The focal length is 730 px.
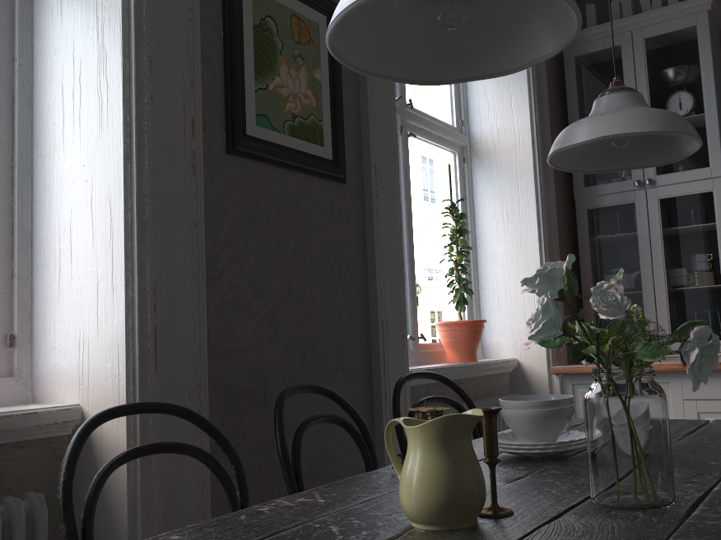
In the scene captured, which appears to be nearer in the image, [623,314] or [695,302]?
[623,314]

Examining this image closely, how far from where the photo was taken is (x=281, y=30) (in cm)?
222

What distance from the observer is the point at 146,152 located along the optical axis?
1.75 metres

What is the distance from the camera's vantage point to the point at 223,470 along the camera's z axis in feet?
5.05

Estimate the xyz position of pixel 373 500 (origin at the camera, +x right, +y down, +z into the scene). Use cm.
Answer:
(2, 42, 131)

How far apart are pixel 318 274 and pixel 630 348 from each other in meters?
1.23

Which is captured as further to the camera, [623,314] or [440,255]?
[440,255]

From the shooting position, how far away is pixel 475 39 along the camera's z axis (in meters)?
1.23

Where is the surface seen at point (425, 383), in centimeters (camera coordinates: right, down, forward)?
(28, 48, 308)

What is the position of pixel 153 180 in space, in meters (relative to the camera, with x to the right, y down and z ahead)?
(-0.48, -0.21, 1.74)

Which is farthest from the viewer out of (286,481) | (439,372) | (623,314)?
(439,372)

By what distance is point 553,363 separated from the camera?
145 inches

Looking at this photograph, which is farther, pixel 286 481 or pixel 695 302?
pixel 695 302

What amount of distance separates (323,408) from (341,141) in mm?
860

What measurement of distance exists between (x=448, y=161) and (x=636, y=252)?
25.5ft

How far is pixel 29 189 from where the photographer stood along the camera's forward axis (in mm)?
1928

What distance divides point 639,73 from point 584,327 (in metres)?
3.14

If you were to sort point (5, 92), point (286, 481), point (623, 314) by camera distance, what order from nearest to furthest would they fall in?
point (623, 314) < point (286, 481) < point (5, 92)

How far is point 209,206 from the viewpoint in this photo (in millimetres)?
1922

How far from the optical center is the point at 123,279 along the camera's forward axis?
1.69 m

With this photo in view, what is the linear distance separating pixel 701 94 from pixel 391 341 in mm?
2401

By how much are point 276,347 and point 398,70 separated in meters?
1.04

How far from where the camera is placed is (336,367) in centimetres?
228
